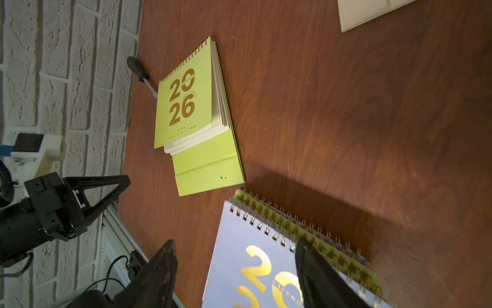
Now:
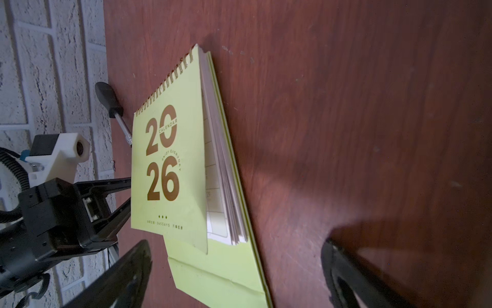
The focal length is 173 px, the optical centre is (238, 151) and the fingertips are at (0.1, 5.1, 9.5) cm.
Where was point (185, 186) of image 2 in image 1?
[198, 105]
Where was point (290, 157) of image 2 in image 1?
[258, 85]
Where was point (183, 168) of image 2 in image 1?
[197, 96]
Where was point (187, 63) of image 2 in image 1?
[203, 45]
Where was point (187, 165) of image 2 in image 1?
[201, 94]
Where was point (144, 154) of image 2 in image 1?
[168, 101]
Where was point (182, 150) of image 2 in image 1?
[198, 87]
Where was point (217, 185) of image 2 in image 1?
[216, 100]
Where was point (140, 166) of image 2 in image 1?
[164, 109]
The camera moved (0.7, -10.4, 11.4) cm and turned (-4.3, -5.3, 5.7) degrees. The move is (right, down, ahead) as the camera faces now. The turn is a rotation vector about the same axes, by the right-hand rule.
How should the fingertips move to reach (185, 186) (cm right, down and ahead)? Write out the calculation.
In image 1: (198, 105)
Lens distortion: small, but non-square pixels can throw off triangulation
Depth ≈ 13.9 cm
Right of the camera = (x - centre x) · depth / focal length = (185 - 238) · 13.9 / 173 = -4.3 cm
Down from the camera = (y - centre y) · depth / focal length = (186 - 151) · 13.9 / 173 = 2.8 cm
Offset = (right, down, depth) - fingertips = (-4.3, 2.8, 13.9) - (0.1, 5.1, 9.5) = (-4.4, -2.3, 4.4) cm
Is that point where the fingertips would close? no
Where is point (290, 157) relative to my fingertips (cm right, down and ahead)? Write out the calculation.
In image 1: (258, 85)
Lens distortion: small, but non-square pixels can throw off triangulation
Depth ≈ 10.4 cm
Right of the camera = (x - centre x) · depth / focal length = (290 - 238) · 10.4 / 173 = 3.1 cm
Down from the camera = (y - centre y) · depth / focal length = (157 - 151) · 10.4 / 173 = 0.4 cm
Offset = (right, down, depth) - fingertips = (3.1, 0.4, 10.4) - (0.1, 5.1, 9.5) = (3.0, -4.7, 0.9) cm
Is that point where the fingertips would close? no
